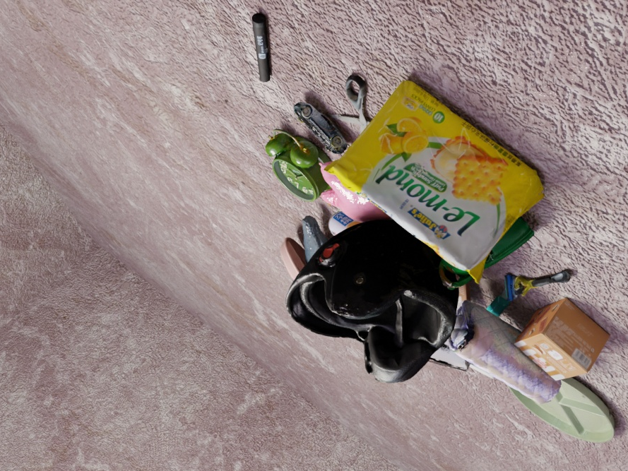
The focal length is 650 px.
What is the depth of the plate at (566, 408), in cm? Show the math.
Opposite edges: (516, 390), (595, 442)
Physical size across the view ≈ 18.3 cm
Size in pixels = √((595 − 516)² + (442 − 390)²) = 95 px
Distance = focal length × physical size / size in pixels = 650 × 18.3 / 95 = 125.2 cm
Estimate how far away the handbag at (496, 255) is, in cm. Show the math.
Opposite edges: (441, 278), (532, 229)
Physical size across the view ≈ 14.6 cm
Size in pixels = √((532 − 441)² + (278 − 229)²) = 103 px
Distance = focal length × physical size / size in pixels = 650 × 14.6 / 103 = 92.1 cm
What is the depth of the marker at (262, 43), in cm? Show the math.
Opposite edges: (258, 12), (265, 82)
Physical size across the view ≈ 10.6 cm
Size in pixels = √((265 − 258)² + (82 − 12)²) = 70 px
Distance = focal length × physical size / size in pixels = 650 × 10.6 / 70 = 98.4 cm
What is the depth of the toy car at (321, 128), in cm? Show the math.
Opposite edges: (298, 102), (344, 151)
Physical size across the view ≈ 10.6 cm
Size in pixels = √((344 − 298)² + (151 − 102)²) = 67 px
Distance = focal length × physical size / size in pixels = 650 × 10.6 / 67 = 102.8 cm
